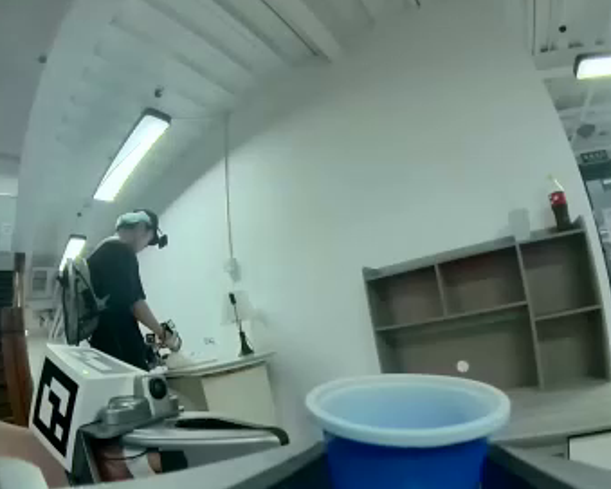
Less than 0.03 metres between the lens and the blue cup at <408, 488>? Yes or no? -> No.
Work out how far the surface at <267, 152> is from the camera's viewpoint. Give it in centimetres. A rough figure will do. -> 185 centimetres, roughly.
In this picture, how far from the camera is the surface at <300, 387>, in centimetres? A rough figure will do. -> The depth is 140 centimetres.
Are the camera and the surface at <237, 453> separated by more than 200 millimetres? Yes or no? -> No.
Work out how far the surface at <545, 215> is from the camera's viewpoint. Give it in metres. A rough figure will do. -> About 0.79 metres.
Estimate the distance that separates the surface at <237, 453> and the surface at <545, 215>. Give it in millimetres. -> Approximately 1176 millimetres.
